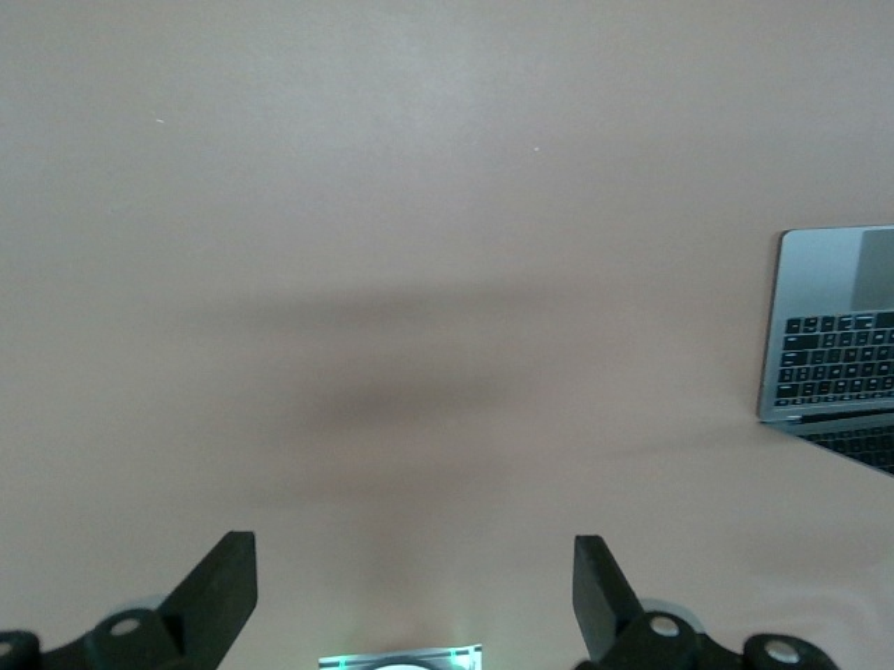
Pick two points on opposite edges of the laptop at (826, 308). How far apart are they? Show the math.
Physical span ~ 24.0 cm
Edges: (826, 228), (826, 447)
Span in pixels = 447 - 228 = 219 px
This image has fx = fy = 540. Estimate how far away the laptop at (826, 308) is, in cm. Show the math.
Distance = focal length * physical span / span in pixels = 540 * 24.0 / 219 = 59.2 cm
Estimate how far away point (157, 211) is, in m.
0.480
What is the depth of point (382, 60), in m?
0.463
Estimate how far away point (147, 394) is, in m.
0.526
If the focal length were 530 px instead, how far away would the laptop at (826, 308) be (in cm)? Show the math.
Distance = focal length * physical span / span in pixels = 530 * 24.0 / 219 = 58.1 cm
